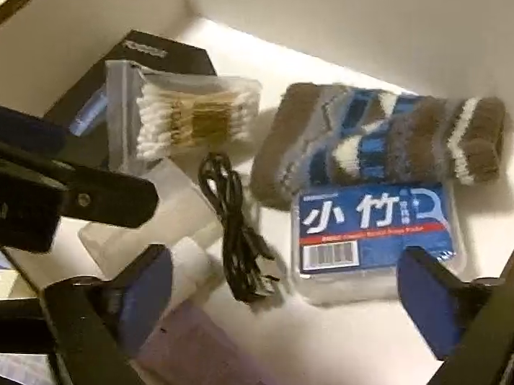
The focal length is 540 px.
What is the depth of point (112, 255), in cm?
28.3
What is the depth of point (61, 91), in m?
0.39
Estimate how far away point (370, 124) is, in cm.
31.1
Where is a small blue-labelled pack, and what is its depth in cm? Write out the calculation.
Position in the image: (352, 234)
Edge pixels: (293, 248), (458, 235)
Size in pixels = sqrt((458 - 293)^2 + (248 - 235)^2) = 166 px
Actual size ≈ 8.2 cm
Depth = focal length * actual size / size in pixels = 540 * 8.2 / 166 = 26.7 cm
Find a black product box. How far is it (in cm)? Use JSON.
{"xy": [79, 111], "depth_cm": 34.2}
